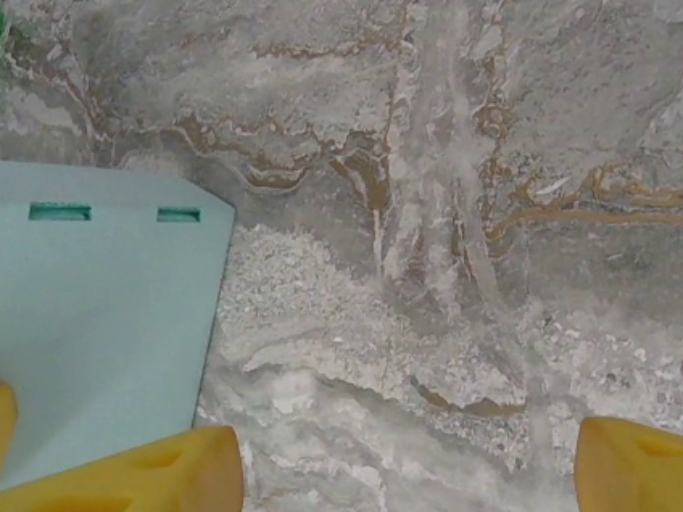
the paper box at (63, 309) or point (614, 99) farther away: the paper box at (63, 309)
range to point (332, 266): 22.8cm
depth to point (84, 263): 21.2cm
